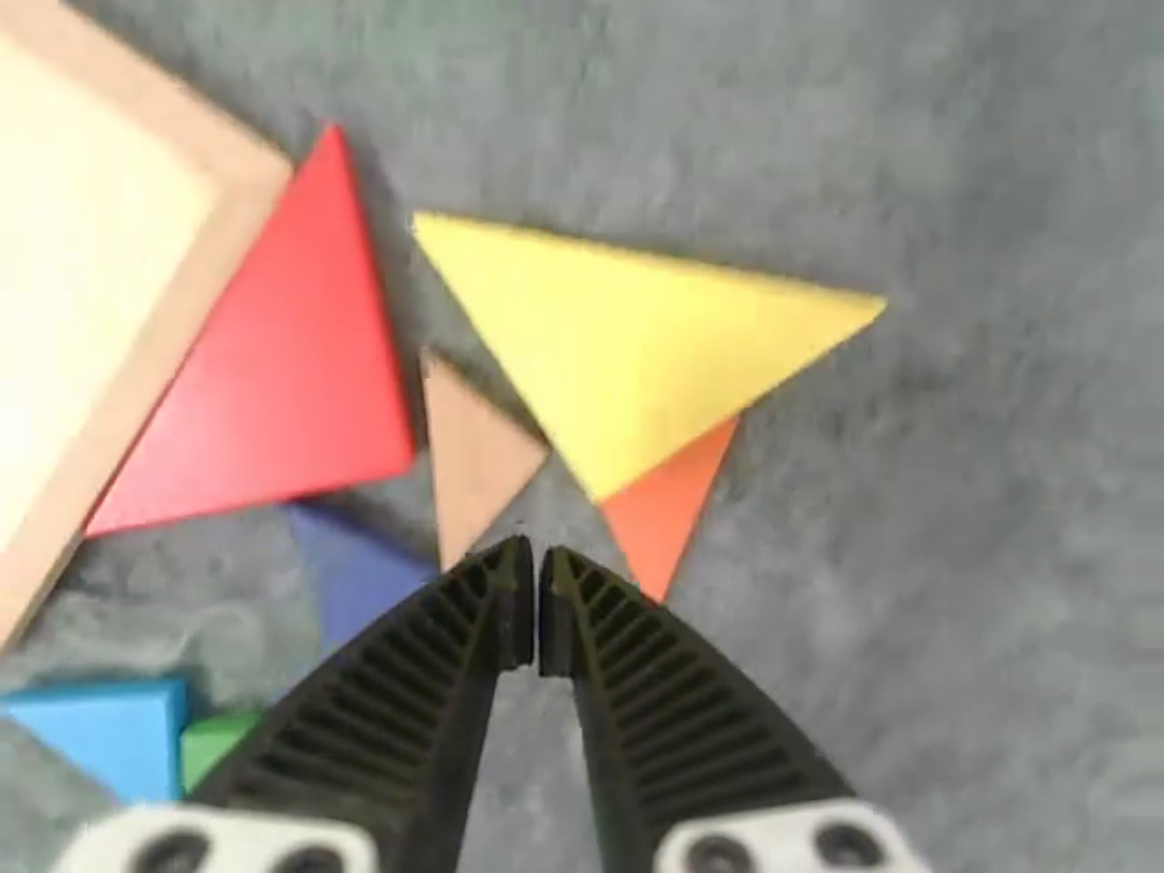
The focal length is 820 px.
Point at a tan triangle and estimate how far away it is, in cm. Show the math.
Pixel: (475, 457)
Edge pixels: (431, 461), (547, 450)
Span in the image = √((547 − 431)² + (461 − 450)²) = 117 px
Actual span ≈ 2.5 cm
Depth = focal length × actual span ÷ span in the image = 820 × 2.5 ÷ 117 = 17.5 cm
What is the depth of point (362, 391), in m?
0.170
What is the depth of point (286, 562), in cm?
18.4
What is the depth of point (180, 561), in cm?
18.2
